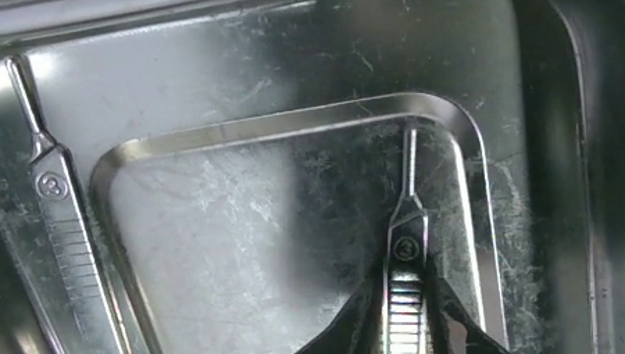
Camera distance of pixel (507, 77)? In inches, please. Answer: Measured from the camera, pixel (507, 77) is 5.4 in away.
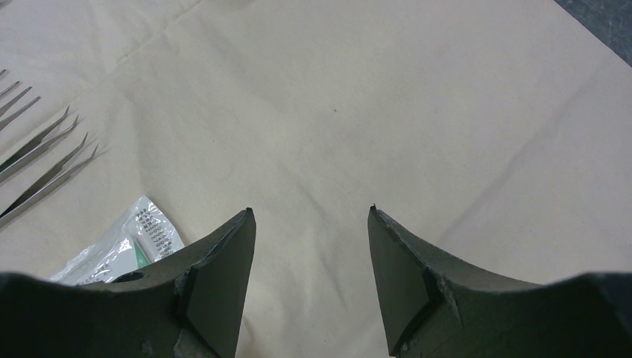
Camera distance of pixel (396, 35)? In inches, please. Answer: Measured from the camera, pixel (396, 35) is 11.5 in away.
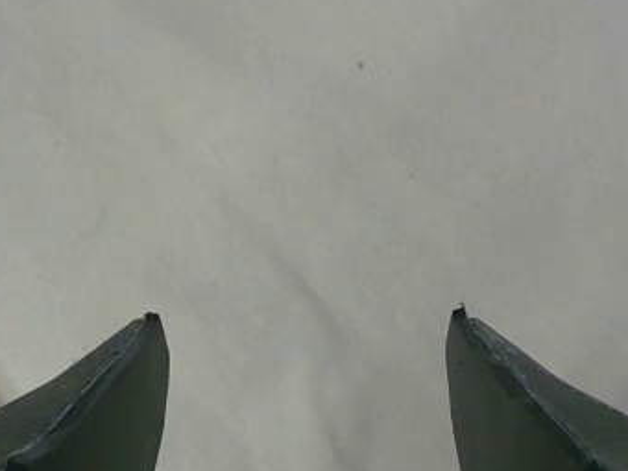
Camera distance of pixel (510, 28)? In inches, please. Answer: Measured from the camera, pixel (510, 28) is 11.0 in away.
